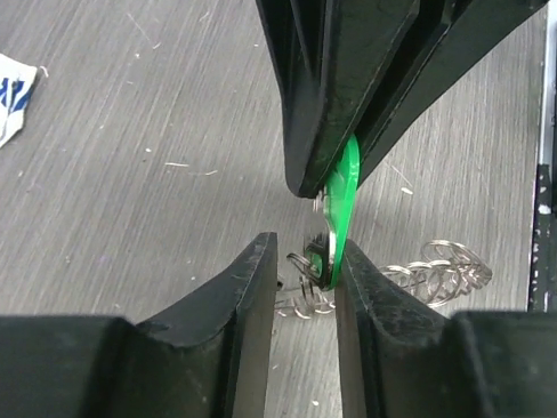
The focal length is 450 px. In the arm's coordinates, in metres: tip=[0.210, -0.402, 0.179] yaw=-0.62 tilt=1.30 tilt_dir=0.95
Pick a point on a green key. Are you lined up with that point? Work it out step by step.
Green key: at (341, 191)
Where the gripper would land if lowered straight down: (297, 316)
Gap right in the image ~ 0.009 m
Gap up in the image ~ 0.001 m
Image right, in the arm's axes = (cos(yaw), sin(yaw)) = (cos(-0.62), sin(-0.62)) = (0.814, -0.581)
Image up, in the arm's axes = (-sin(yaw), cos(yaw)) = (0.581, 0.814)
Move = gap right * image right + gap up * image up = 0.009 * (0.814, -0.581) + 0.001 * (0.581, 0.814) = (0.008, -0.004) m
Goal = tip + move = (0.210, -0.402) + (0.008, -0.004) = (0.218, -0.406) m
Distance to move = sqrt(0.008**2 + (-0.004)**2) = 0.009 m
Lined up (within 0.02 m)? 0.009 < 0.02, so yes
